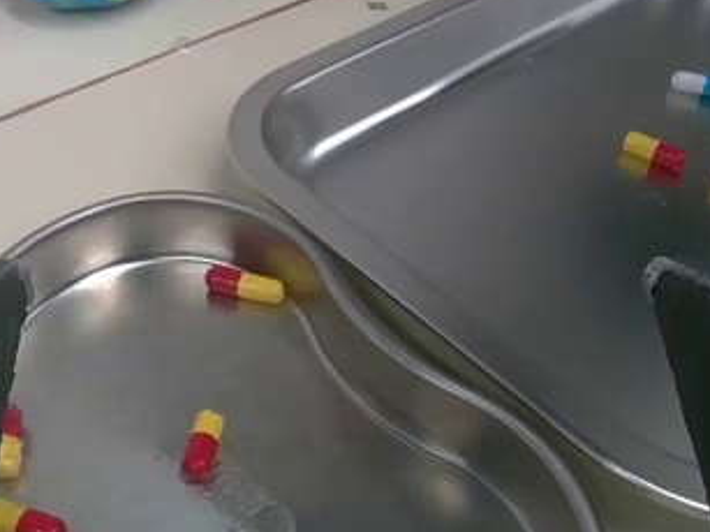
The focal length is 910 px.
Q1. Find which of the spot at pixel [21, 445] and the spot at pixel [577, 116] lies farther from the camera.
A1. the spot at pixel [577, 116]

Q2. Find which of the spot at pixel [697, 345] and the spot at pixel [435, 306] lies farther from the camera.
A2. the spot at pixel [435, 306]

Q3. Find which of the spot at pixel [486, 144] and the spot at pixel [98, 452] lies farther from the camera.
A3. the spot at pixel [486, 144]

Q4. Quick one: depth of the spot at pixel [345, 505]? A rough figure will do.
A4. 215mm

Q5. How far is the spot at pixel [697, 345] located from the spot at pixel [345, 505]? A rough figure will do.
A5. 133mm

Q6. If I drew a straight line from the spot at pixel [486, 144] to the spot at pixel [98, 452], how long would it be? A rough figure will do.
A6. 173mm

